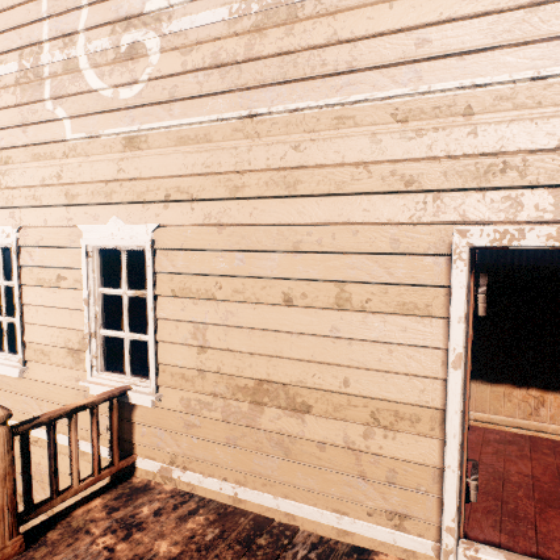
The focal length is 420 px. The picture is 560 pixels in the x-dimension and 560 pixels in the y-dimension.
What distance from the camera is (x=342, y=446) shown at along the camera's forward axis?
10.5ft

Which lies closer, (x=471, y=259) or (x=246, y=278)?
(x=471, y=259)

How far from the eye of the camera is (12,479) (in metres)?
3.35

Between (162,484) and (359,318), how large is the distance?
8.67ft

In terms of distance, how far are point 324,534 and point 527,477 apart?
2059mm

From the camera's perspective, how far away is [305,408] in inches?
132

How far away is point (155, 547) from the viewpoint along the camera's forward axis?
3.33 meters

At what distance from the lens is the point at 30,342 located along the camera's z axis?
5093 mm

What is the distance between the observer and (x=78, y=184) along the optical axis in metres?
4.51

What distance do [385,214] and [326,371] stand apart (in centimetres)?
127

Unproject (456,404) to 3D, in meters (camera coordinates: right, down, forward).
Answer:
(1.17, 0.82, 2.63)

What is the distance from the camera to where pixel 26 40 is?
4726 millimetres

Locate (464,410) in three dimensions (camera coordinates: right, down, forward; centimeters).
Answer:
(130, 91, 280)

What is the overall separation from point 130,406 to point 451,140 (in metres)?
3.79

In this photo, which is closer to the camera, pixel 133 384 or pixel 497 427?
pixel 133 384

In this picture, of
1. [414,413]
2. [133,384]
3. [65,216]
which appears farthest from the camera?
[65,216]

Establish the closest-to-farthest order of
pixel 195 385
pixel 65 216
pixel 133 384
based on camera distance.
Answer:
pixel 195 385 → pixel 133 384 → pixel 65 216

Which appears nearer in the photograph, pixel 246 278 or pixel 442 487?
pixel 442 487

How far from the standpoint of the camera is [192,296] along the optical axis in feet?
12.6

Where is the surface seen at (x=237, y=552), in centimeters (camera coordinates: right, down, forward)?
(-30, 205, 321)

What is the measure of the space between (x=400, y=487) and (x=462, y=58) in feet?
9.78

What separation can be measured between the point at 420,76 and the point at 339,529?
3402 millimetres

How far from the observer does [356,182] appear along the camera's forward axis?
9.83 feet
